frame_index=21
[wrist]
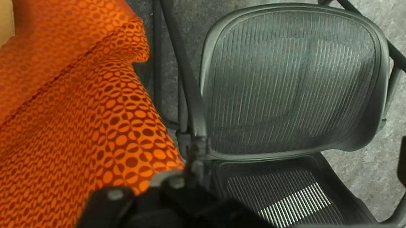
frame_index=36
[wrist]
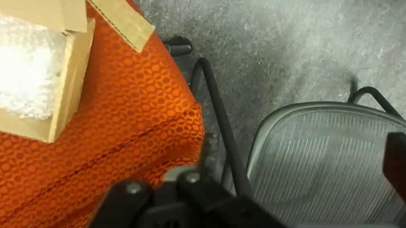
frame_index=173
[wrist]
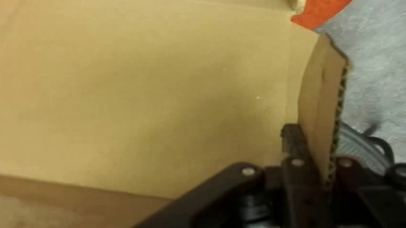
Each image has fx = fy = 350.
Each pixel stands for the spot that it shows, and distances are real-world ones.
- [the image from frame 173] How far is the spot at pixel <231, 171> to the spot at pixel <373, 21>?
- 34.4 in
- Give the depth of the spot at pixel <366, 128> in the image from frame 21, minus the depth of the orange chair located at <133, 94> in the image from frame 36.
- 13.2 in
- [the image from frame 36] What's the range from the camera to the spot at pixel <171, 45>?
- 39.2 in
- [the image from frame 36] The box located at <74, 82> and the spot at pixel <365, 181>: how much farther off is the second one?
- 12.1 in
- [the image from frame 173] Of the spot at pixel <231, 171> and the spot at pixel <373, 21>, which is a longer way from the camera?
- the spot at pixel <373, 21>
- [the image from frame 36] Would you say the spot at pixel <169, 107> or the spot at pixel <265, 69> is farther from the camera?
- the spot at pixel <265, 69>
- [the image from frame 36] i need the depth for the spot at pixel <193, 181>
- 4.6 in
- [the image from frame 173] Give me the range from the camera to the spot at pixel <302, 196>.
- 3.9 in
